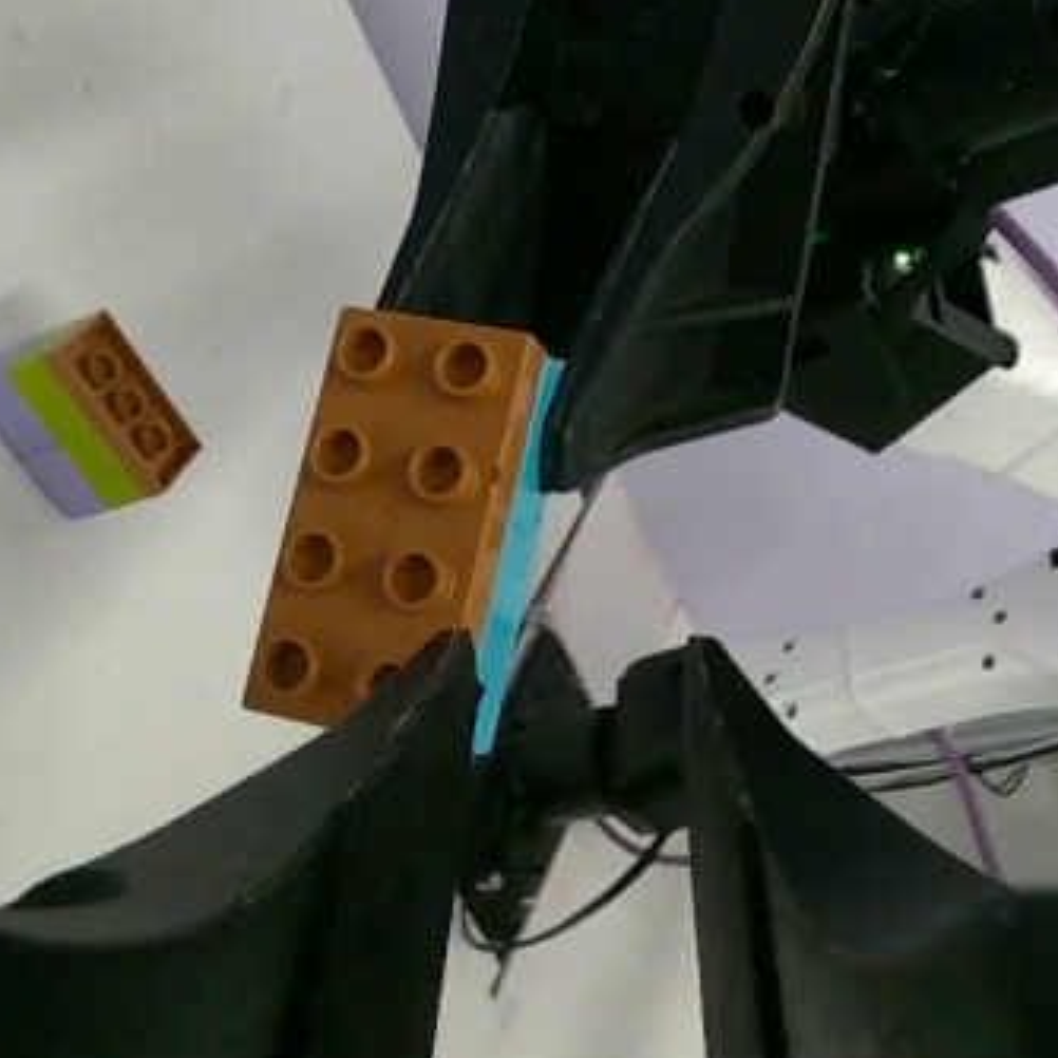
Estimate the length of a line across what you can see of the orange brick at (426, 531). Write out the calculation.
True span ~ 3.1 cm
Edges: (297, 500), (500, 549)
Apparent span = sqrt((500 - 297)**2 + (549 - 500)**2) = 209 px
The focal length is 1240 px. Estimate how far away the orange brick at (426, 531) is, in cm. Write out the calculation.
Distance from the camera = focal length * true span / apparent span = 1240 * 3.1 / 209 = 18.4 cm
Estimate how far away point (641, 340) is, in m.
0.218
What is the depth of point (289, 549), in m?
0.180
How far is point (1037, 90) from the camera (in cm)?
29.7
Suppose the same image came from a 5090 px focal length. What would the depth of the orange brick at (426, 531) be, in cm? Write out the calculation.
Distance from the camera = focal length * true span / apparent span = 5090 * 3.1 / 209 = 75.5 cm
